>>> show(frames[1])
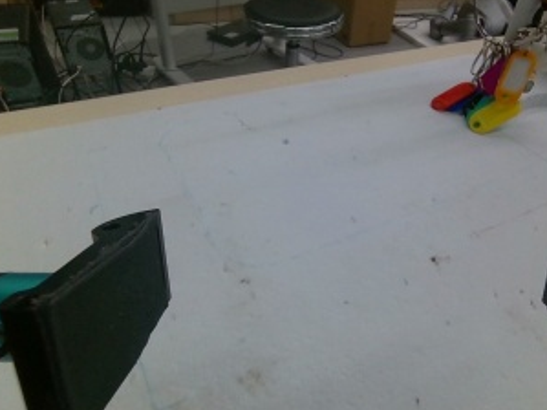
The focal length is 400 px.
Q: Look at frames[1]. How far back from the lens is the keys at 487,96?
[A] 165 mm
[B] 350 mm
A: [B]
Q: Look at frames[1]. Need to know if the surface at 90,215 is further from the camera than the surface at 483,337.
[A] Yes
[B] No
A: [A]
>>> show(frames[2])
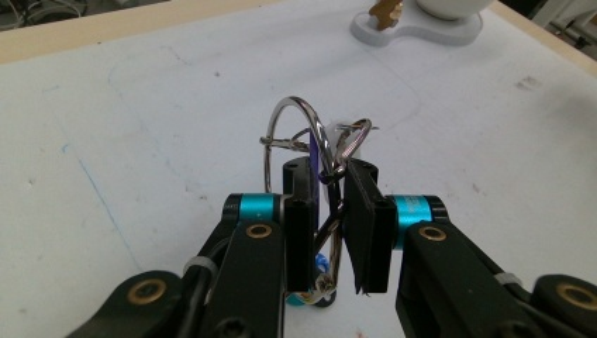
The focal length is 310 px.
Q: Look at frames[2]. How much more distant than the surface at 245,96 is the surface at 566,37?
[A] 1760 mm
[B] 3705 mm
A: [A]
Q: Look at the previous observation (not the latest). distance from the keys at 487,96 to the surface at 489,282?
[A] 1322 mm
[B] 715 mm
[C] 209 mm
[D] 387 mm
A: [C]
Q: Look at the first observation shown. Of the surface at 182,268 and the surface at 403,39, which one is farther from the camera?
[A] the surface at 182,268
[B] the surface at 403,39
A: [B]
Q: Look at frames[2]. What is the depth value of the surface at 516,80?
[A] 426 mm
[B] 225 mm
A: [A]
